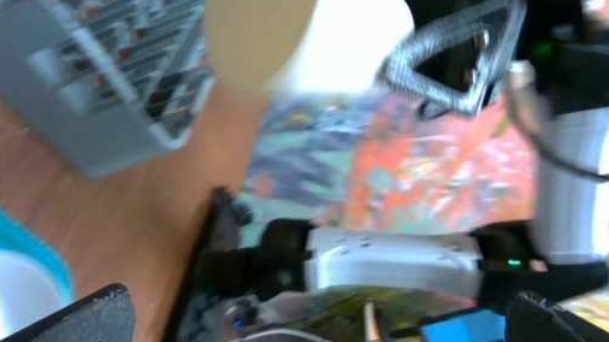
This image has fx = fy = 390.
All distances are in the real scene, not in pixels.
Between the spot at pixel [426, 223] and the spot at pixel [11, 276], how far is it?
102.8 cm
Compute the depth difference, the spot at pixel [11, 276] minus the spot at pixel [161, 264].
-19.5 cm
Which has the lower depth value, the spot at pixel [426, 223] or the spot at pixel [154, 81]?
the spot at pixel [154, 81]
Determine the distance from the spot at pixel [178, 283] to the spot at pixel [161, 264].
3.8 cm
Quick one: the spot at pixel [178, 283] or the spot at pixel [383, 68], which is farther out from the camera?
the spot at pixel [178, 283]
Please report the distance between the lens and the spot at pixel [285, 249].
44.5 cm
